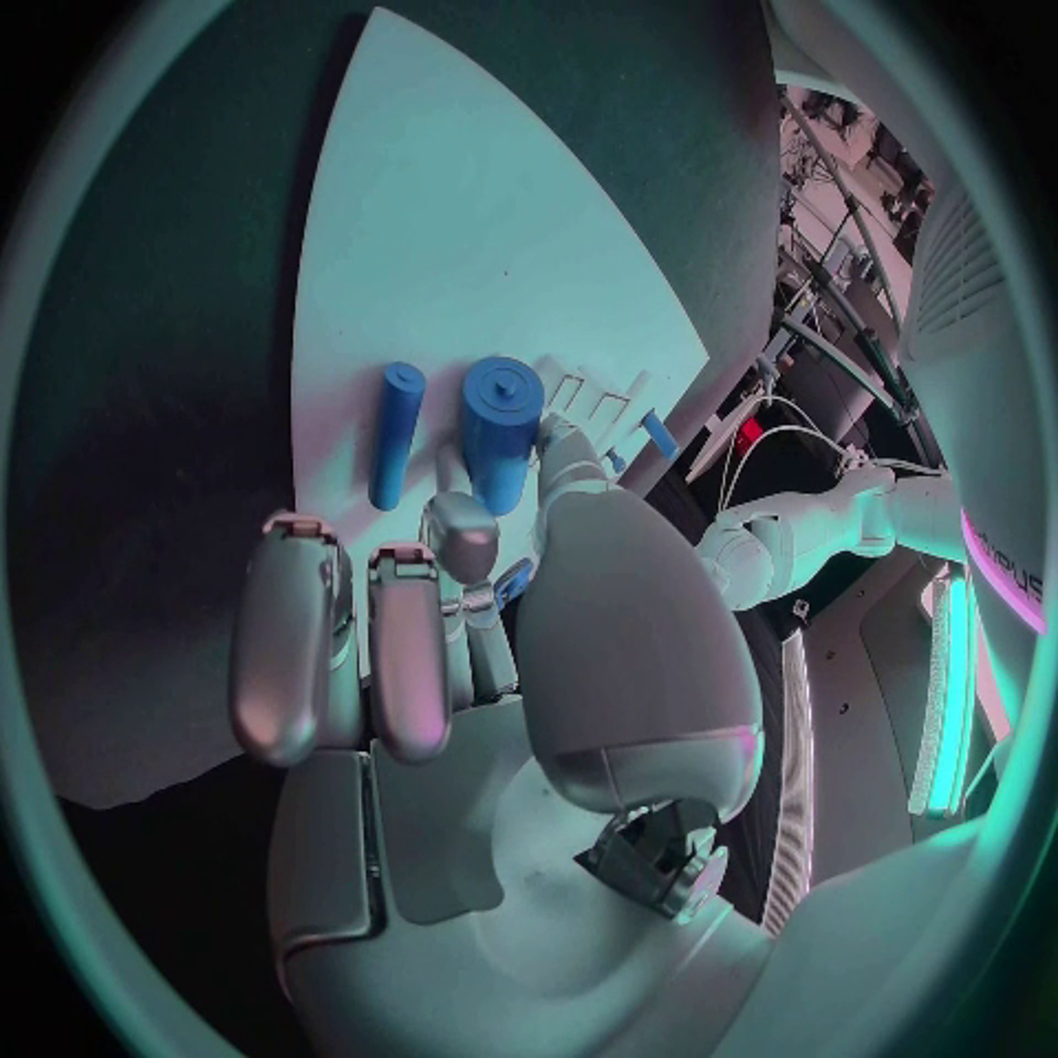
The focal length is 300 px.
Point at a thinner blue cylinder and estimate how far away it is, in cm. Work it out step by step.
Location: (395, 430)
Edges: (384, 510), (406, 364)
Apparent size = sqrt((406 - 384)**2 + (510 - 364)**2) = 148 px
Actual size ~ 5.0 cm
Distance = focal length * actual size / apparent size = 300 * 5.0 / 148 = 10.1 cm
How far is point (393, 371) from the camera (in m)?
0.087
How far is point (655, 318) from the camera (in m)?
0.168
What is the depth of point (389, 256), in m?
0.065
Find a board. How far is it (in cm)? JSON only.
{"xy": [441, 201], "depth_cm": 6.2}
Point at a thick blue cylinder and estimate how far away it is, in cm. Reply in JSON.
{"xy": [505, 426], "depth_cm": 11.1}
